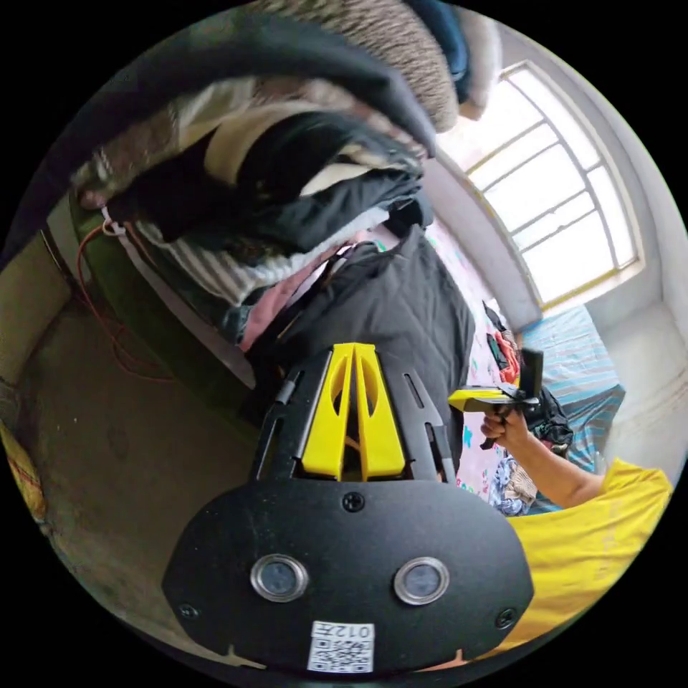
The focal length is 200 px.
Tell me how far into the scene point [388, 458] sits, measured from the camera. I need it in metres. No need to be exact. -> 0.06 metres, roughly.
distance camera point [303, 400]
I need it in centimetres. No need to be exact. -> About 8 centimetres.
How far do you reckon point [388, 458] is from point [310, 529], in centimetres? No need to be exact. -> My estimate is 4 centimetres.
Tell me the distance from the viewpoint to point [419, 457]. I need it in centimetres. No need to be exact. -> 6 centimetres, roughly.
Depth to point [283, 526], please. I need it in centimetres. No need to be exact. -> About 4 centimetres from the camera.
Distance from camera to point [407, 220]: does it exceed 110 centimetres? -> no
